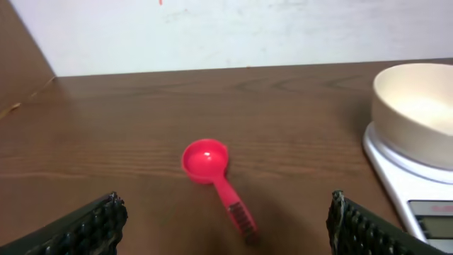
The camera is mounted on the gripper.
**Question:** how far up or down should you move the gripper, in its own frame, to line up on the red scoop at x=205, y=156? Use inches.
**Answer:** 5 down

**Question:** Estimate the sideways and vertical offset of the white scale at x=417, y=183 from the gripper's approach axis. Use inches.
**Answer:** 9 to the right; 4 down

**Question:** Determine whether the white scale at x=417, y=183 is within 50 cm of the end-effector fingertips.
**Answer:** yes

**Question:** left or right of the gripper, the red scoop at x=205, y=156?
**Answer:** left

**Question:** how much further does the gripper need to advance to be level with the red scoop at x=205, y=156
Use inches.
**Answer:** 9

